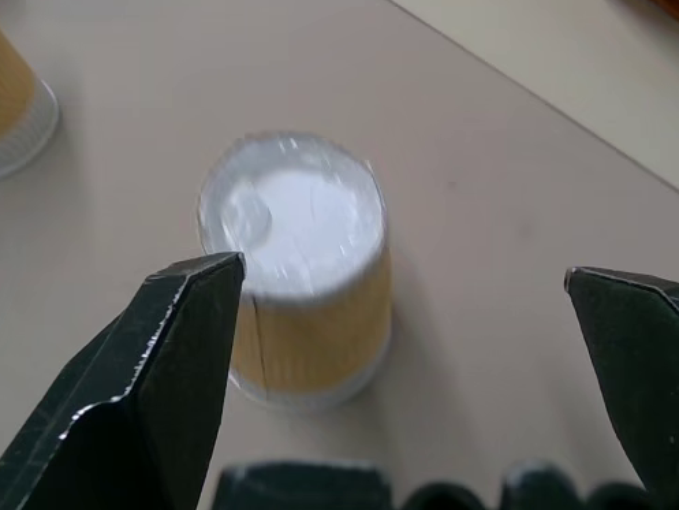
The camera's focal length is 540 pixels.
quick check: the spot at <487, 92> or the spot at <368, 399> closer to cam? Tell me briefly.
The spot at <368, 399> is in front.
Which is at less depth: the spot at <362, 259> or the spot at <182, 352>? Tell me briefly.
The spot at <182, 352>, I think.
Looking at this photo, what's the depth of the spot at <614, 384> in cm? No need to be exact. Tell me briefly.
9 centimetres, roughly.
